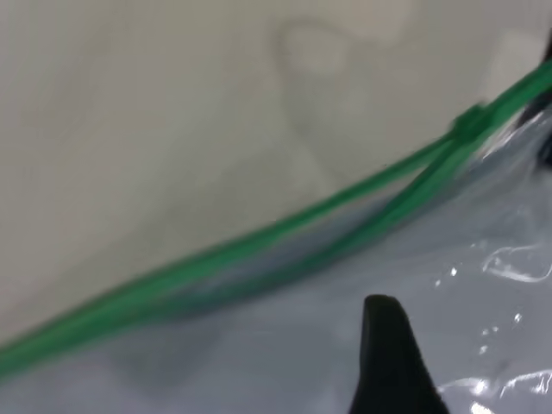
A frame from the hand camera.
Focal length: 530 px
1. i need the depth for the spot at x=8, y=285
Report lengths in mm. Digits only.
263
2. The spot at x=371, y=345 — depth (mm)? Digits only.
101
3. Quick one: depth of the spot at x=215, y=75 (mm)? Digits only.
316
